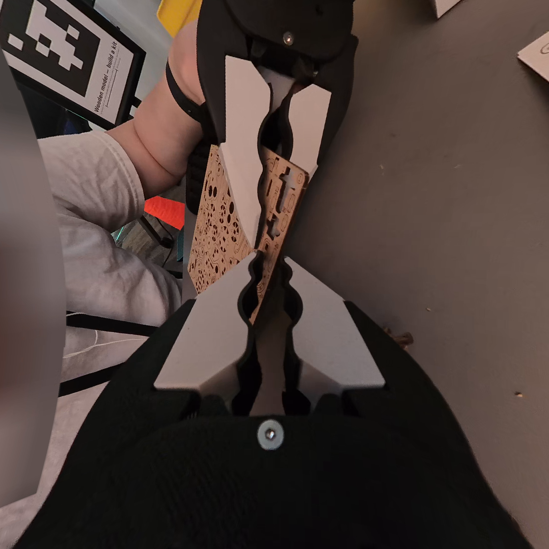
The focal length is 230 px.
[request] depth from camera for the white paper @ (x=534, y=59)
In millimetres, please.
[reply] 108 millimetres
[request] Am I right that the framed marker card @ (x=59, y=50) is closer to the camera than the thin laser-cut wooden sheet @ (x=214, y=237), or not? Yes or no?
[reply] No
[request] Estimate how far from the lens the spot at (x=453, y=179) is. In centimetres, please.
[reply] 12.4 centimetres
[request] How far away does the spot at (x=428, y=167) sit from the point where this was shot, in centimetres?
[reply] 13.3 centimetres
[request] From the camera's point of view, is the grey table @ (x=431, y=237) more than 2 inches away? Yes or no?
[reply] Yes
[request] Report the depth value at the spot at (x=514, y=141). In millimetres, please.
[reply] 109 millimetres
